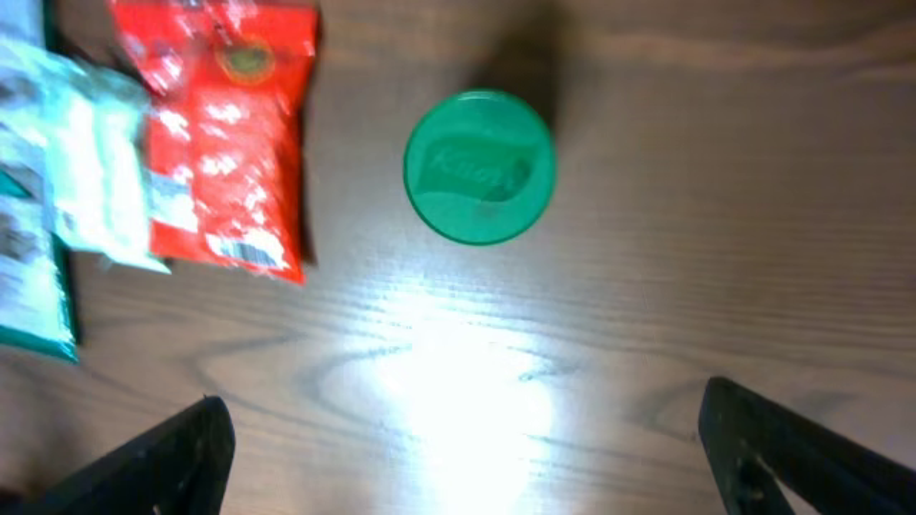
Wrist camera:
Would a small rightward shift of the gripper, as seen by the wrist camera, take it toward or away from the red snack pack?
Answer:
away from
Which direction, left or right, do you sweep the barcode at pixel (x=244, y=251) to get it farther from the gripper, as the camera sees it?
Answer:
left
